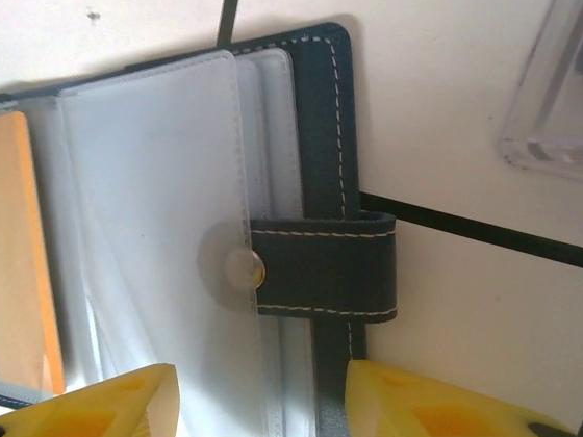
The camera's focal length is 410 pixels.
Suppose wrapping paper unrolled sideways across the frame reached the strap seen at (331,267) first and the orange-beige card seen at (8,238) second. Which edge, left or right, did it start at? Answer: Right
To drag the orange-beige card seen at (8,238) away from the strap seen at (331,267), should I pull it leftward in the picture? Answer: Yes
